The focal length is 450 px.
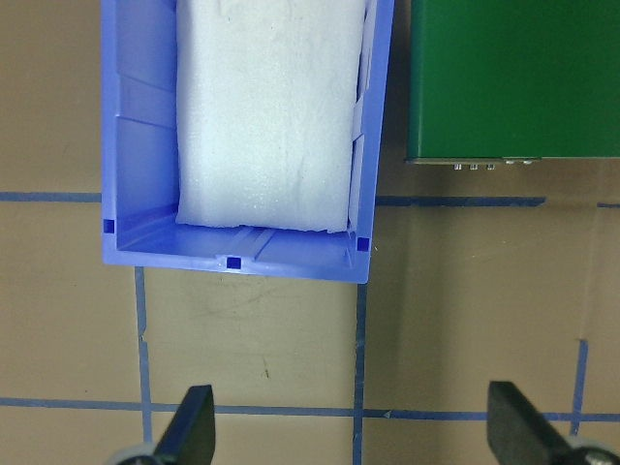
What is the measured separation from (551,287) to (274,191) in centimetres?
30.7

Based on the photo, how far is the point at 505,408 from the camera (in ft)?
0.434

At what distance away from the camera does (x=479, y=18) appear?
0.365 m

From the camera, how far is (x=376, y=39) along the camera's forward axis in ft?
1.013

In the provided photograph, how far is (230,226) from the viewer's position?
43.7cm

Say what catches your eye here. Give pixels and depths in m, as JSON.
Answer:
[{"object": "blue bin", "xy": [137, 145], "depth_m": 0.356}, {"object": "green belt", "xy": [513, 78], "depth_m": 0.371}]

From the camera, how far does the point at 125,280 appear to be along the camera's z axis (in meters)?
0.489

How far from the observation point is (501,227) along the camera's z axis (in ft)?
1.525

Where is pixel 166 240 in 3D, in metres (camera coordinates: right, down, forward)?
(-0.125, 0.006, 0.383)

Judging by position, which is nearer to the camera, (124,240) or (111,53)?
(111,53)

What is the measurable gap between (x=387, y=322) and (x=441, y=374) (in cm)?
8.5

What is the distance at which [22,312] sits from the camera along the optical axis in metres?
0.500

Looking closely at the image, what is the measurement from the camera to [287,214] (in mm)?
435

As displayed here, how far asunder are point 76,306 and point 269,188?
26.1cm

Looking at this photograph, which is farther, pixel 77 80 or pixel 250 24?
pixel 77 80

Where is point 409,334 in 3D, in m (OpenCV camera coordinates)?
(0.105, 0.109, 0.487)

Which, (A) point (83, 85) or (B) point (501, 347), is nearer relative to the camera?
(A) point (83, 85)

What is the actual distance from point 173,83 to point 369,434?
0.424 meters
